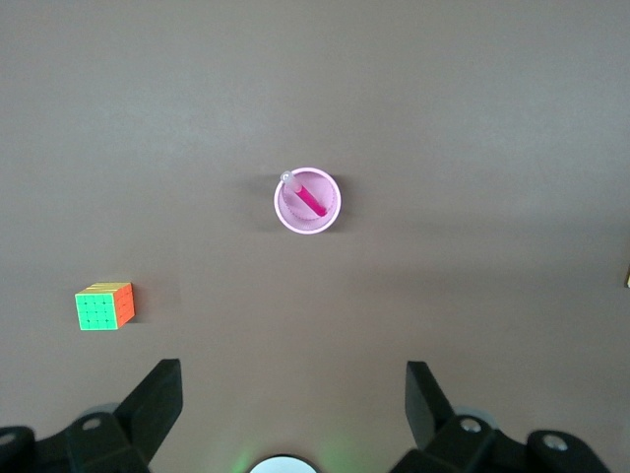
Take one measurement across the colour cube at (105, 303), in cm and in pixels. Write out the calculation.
Physical span ~ 7.5 cm
Edges: (105, 283), (105, 329)
Span in the image = 329 - 283 = 46 px
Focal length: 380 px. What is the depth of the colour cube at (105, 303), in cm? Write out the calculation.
Distance from the camera = focal length * physical span / span in the image = 380 * 7.5 / 46 = 62.0 cm
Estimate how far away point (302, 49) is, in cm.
56.5
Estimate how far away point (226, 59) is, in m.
0.57
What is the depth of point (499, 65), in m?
0.57
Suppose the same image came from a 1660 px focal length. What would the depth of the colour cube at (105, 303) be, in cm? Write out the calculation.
Distance from the camera = focal length * physical span / span in the image = 1660 * 7.5 / 46 = 270.7 cm
